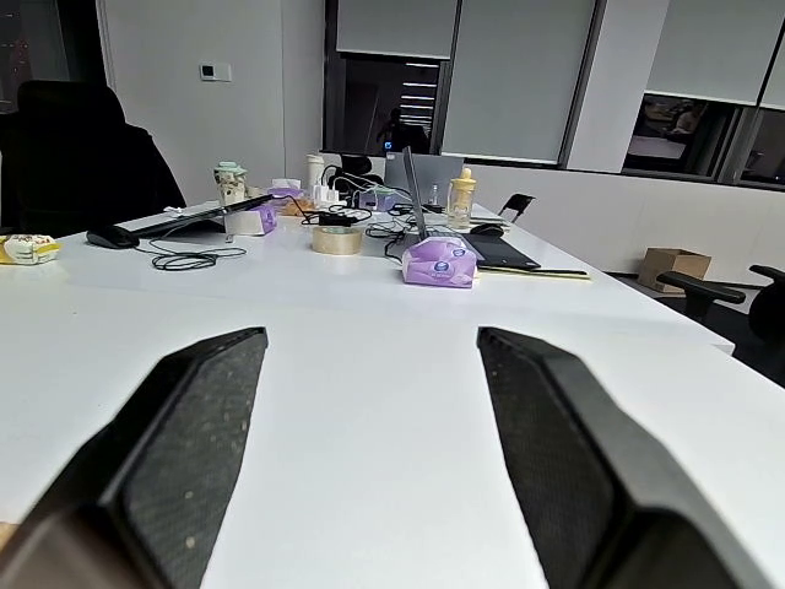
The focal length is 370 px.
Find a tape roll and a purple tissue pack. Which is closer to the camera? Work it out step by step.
Tape roll: at (331, 239), depth ≈ 79.4 cm
Purple tissue pack: at (439, 260), depth ≈ 62.5 cm
Comparison: 62.5 < 79.4
Closer to the camera: purple tissue pack
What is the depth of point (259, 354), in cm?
9.6
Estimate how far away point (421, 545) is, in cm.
20.7
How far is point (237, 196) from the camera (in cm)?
107.1
